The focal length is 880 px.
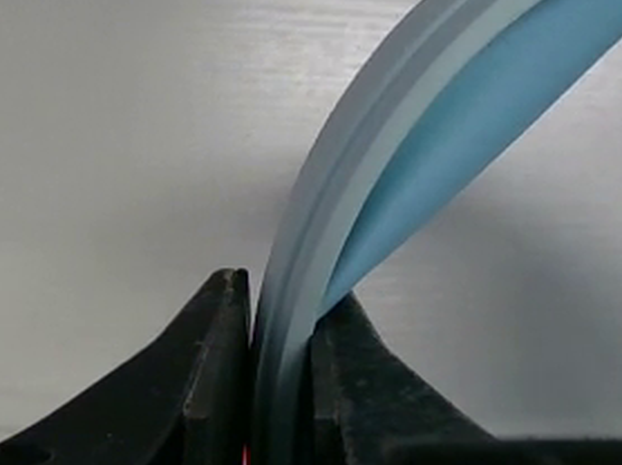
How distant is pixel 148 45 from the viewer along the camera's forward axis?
0.28m

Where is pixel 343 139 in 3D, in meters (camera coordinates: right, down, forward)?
(0.005, -0.013, 0.124)

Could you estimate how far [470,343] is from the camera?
0.29 meters

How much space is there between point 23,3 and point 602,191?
0.20 meters

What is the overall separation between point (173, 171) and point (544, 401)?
14.5 centimetres

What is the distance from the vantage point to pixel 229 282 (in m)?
0.14

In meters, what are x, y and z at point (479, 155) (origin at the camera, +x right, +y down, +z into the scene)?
(0.026, -0.012, 0.132)

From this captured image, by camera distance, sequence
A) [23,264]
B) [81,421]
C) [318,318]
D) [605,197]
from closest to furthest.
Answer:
[81,421]
[318,318]
[23,264]
[605,197]

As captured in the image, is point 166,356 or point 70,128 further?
point 70,128

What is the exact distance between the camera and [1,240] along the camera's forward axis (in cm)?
27.0

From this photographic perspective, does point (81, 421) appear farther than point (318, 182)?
No

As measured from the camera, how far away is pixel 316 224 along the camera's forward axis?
12.0 cm

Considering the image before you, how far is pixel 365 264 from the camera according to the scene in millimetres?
126

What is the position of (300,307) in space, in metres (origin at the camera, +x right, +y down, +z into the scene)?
(-0.001, 0.010, 0.118)

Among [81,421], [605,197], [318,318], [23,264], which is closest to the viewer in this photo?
[81,421]

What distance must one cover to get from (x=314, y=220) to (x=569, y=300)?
20.0 centimetres

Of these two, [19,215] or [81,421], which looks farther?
[19,215]

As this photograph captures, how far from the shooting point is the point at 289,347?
0.388 ft

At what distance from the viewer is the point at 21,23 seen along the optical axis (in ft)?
0.89

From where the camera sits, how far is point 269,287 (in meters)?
0.12

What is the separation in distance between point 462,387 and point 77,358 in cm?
12.5

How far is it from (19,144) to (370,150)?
7.17 inches

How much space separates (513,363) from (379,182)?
0.19 m
